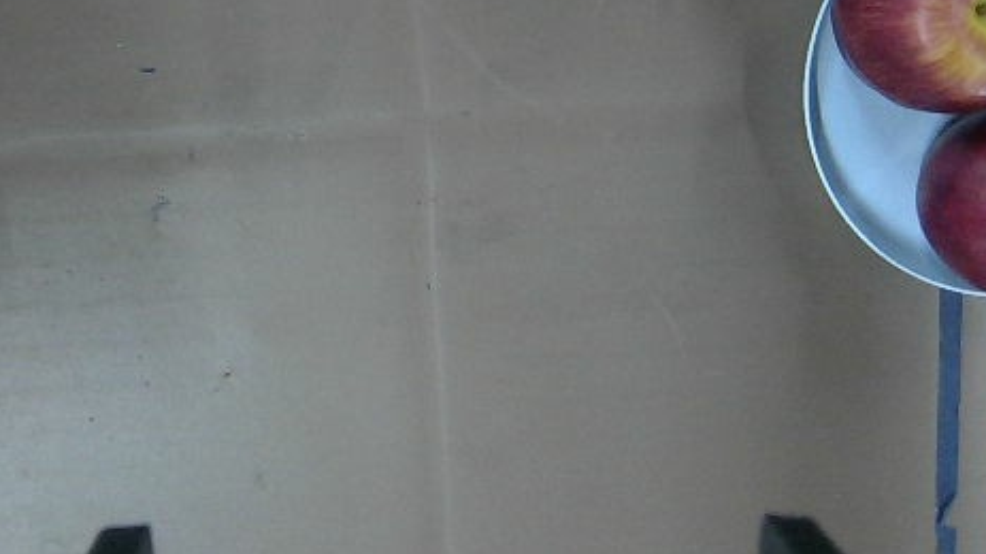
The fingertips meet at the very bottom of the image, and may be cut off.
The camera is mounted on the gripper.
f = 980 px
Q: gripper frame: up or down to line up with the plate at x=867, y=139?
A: Up
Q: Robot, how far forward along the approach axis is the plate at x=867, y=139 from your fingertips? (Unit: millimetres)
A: 271 mm
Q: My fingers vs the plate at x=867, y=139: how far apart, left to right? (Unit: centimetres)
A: Right: 19.9 cm
